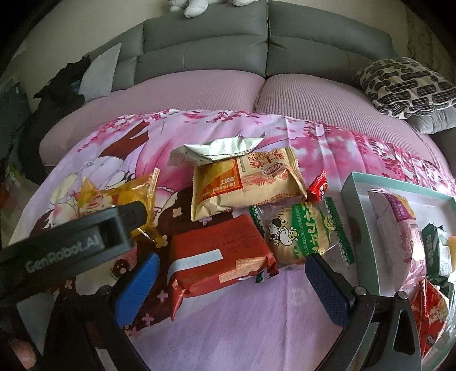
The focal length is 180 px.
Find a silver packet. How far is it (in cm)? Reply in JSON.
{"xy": [222, 148], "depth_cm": 13.9}
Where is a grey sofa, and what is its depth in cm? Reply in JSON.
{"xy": [256, 51], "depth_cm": 60.2}
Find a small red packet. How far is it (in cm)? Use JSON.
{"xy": [319, 185], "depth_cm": 13.5}
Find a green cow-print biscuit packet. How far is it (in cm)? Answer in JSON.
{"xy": [299, 234], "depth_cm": 11.7}
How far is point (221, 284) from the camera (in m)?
0.096
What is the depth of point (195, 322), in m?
0.099
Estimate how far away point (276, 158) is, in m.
0.144
